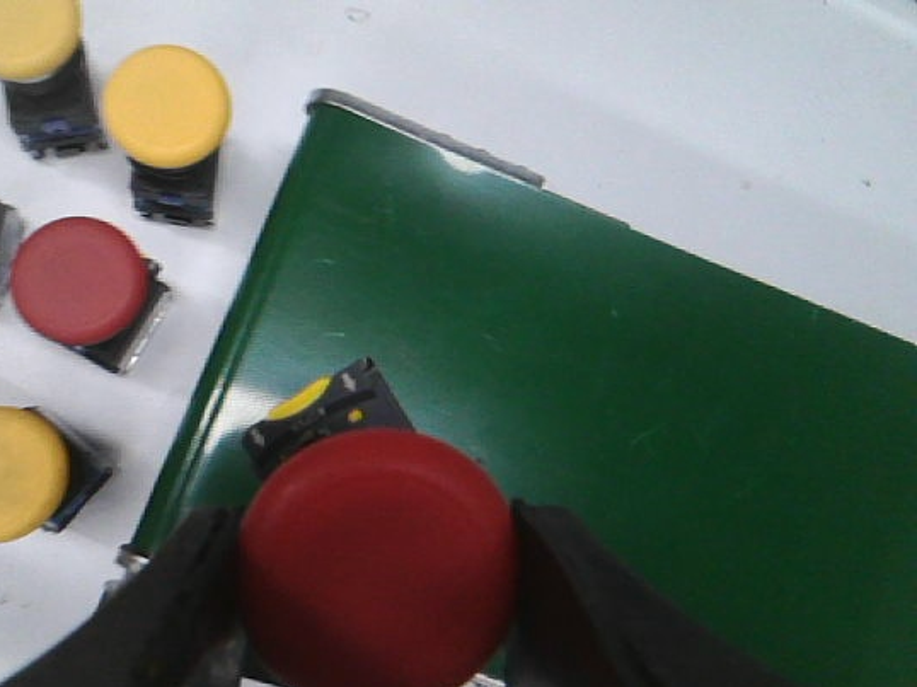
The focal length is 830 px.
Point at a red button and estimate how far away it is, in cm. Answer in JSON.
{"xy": [77, 271], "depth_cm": 24.7}
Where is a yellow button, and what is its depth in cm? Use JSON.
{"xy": [164, 98], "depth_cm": 25.7}
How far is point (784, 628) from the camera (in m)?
0.272
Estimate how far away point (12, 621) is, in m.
0.305
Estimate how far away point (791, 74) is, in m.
0.373
